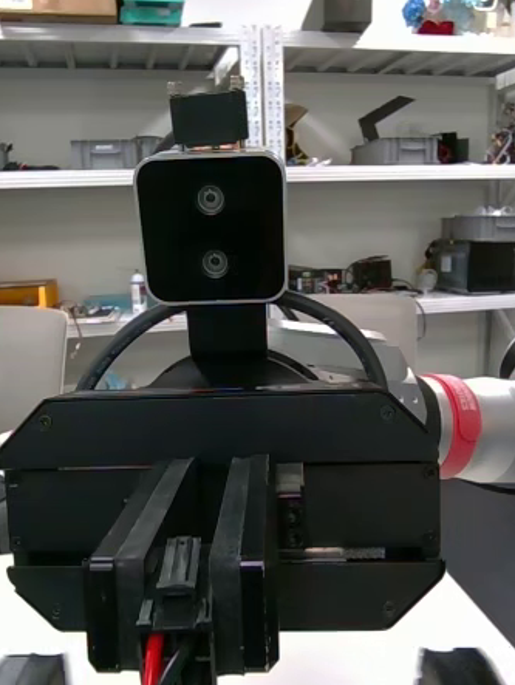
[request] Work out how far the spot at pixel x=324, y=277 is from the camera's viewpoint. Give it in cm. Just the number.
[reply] 293.4
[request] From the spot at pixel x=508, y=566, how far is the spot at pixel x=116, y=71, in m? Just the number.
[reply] 2.531
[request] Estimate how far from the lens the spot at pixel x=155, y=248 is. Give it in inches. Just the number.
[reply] 7.3
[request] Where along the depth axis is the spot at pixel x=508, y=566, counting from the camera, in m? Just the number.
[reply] 1.997
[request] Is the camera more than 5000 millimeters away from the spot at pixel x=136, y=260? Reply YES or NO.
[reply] NO
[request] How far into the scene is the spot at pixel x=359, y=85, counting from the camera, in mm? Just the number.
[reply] 2957
